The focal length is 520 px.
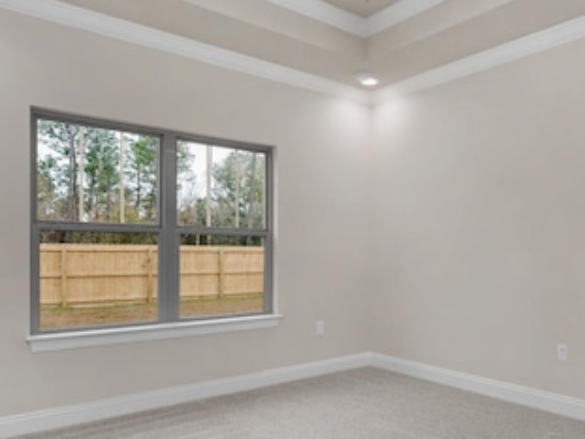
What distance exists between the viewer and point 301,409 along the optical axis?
12.1 ft

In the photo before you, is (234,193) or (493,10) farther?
(234,193)

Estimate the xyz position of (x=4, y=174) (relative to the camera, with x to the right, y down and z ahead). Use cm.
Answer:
(-169, -26, 347)

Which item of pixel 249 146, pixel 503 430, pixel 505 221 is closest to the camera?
pixel 503 430

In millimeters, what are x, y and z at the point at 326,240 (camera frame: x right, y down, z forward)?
(342, 200, 4836)

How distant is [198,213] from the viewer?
4.32 metres

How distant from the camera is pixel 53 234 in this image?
369 centimetres

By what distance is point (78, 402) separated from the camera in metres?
3.60

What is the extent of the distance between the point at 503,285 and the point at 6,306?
3.35 meters

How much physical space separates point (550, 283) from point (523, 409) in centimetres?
93

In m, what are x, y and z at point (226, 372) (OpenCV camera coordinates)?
(-0.49, 1.22, 4.21)

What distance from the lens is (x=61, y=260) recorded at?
147 inches

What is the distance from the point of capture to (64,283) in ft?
12.3

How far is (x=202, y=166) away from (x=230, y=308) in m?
1.16

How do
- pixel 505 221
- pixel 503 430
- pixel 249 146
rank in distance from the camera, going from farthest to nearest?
pixel 249 146, pixel 505 221, pixel 503 430

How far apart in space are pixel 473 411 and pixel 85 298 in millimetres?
2809

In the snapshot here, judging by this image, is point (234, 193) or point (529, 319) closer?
point (529, 319)

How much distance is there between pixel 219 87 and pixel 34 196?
1540 mm

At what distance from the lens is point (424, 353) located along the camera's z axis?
4456mm

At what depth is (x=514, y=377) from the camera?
12.1 ft

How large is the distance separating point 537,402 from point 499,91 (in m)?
2.36

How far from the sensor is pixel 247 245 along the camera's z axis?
4.54 metres

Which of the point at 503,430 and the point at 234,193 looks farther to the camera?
the point at 234,193
